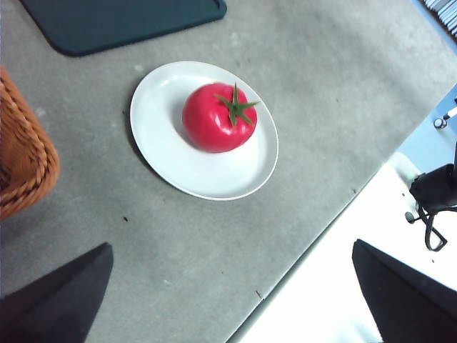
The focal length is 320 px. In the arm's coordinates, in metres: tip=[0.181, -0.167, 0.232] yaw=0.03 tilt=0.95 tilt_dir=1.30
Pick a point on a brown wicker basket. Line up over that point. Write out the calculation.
Brown wicker basket: at (21, 153)
Spot straight below the gripper: (147, 317)
Error right in the image ≈ -0.122 m
Error up in the image ≈ 0.109 m
Image right, in the arm's axes = (cos(yaw), sin(yaw)) = (cos(0.03), sin(0.03)) = (1.000, 0.030)
Image up, in the arm's axes = (-sin(yaw), cos(yaw)) = (-0.030, 1.000)
Move = error right × image right + error up × image up = -0.122 × (1.000, 0.030) + 0.109 × (-0.030, 1.000) = (-0.125, 0.105) m
New position = tip + move = (0.181, -0.167) + (-0.125, 0.105) = (0.056, -0.062) m
Distance to move = √((-0.125)² + 0.105²) = 0.163 m
Already lined up (within 0.02 m)? 0.163 ≥ 0.02, so no
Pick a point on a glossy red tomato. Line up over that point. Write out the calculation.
Glossy red tomato: at (216, 118)
Spot straight below the gripper: (147, 317)
Error right in the image ≈ 0.036 m
Error up in the image ≈ 0.184 m
Image right, in the arm's axes = (cos(yaw), sin(yaw)) = (cos(0.03), sin(0.03)) = (1.000, 0.030)
Image up, in the arm's axes = (-sin(yaw), cos(yaw)) = (-0.030, 1.000)
Move = error right × image right + error up × image up = 0.036 × (1.000, 0.030) + 0.184 × (-0.030, 1.000) = (0.030, 0.185) m
New position = tip + move = (0.181, -0.167) + (0.030, 0.185) = (0.211, 0.018) m
Distance to move = √(0.030² + 0.185²) = 0.187 m
Already lined up (within 0.02 m)? 0.187 ≥ 0.02, so no
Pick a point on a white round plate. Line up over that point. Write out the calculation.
White round plate: at (165, 150)
Spot straight below the gripper: (147, 317)
Error right in the image ≈ -0.004 m
Error up in the image ≈ 0.170 m
Image right, in the arm's axes = (cos(yaw), sin(yaw)) = (cos(0.03), sin(0.03)) = (1.000, 0.030)
Image up, in the arm's axes = (-sin(yaw), cos(yaw)) = (-0.030, 1.000)
Move = error right × image right + error up × image up = -0.004 × (1.000, 0.030) + 0.170 × (-0.030, 1.000) = (-0.009, 0.170) m
New position = tip + move = (0.181, -0.167) + (-0.009, 0.170) = (0.172, 0.003) m
Distance to move = √((-0.009)² + 0.170²) = 0.170 m
Already lined up (within 0.02 m)? 0.170 ≥ 0.02, so no
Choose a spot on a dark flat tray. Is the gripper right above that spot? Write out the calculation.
Dark flat tray: at (115, 21)
Spot straight below the gripper: (147, 317)
Error right in the image ≈ -0.085 m
Error up in the image ≈ 0.329 m
Image right, in the arm's axes = (cos(yaw), sin(yaw)) = (cos(0.03), sin(0.03)) = (1.000, 0.030)
Image up, in the arm's axes = (-sin(yaw), cos(yaw)) = (-0.030, 1.000)
Move = error right × image right + error up × image up = -0.085 × (1.000, 0.030) + 0.329 × (-0.030, 1.000) = (-0.095, 0.326) m
New position = tip + move = (0.181, -0.167) + (-0.095, 0.326) = (0.086, 0.159) m
Distance to move = √((-0.095)² + 0.326²) = 0.340 m
Lined up (within 0.02 m)? 0.340 ≥ 0.02, so no
